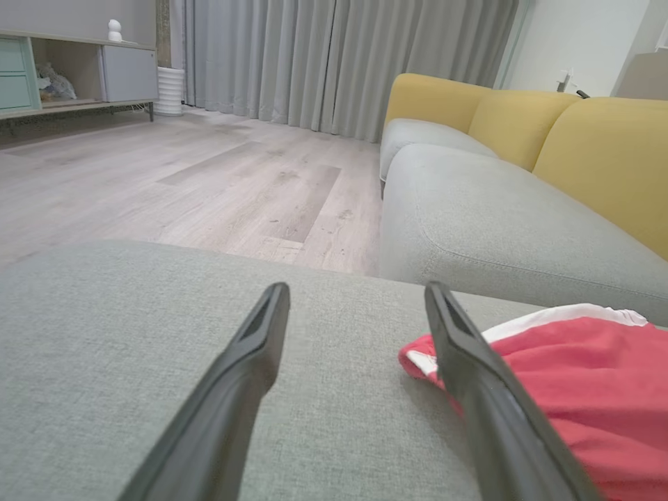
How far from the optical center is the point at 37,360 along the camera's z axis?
0.671 feet

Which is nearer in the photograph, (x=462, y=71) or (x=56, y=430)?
(x=56, y=430)

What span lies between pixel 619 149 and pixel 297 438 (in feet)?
3.913

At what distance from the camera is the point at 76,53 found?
78.80 inches

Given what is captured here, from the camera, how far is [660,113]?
837 millimetres

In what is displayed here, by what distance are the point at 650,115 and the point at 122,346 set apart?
126.5 centimetres

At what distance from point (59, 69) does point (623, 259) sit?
280.1 cm

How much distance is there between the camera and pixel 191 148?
2.106m

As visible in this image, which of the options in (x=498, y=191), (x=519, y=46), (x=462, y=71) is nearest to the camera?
(x=498, y=191)

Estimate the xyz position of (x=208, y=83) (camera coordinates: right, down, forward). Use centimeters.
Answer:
(-121.3, -161.5, 341.4)

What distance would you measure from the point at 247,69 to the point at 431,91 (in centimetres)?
180.8

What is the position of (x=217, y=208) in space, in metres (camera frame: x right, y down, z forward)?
(-0.455, -0.164, 1.370)

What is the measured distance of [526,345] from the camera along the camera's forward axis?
0.217m

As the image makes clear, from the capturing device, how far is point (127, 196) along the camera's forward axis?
1344 millimetres

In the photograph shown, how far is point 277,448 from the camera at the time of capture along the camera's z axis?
16.6 centimetres

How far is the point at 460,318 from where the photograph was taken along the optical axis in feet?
0.280

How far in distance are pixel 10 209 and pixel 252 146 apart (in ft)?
4.923

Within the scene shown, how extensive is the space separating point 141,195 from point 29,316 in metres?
1.269

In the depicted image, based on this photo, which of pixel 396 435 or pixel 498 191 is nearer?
pixel 396 435

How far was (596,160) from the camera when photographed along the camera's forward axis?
3.323 feet

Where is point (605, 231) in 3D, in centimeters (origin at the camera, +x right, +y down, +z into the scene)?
(57.8, -4.2, 68.3)

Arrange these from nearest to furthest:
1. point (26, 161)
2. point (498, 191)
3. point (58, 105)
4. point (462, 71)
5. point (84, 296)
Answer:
point (84, 296) < point (498, 191) < point (26, 161) < point (58, 105) < point (462, 71)

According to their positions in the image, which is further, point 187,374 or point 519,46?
point 519,46
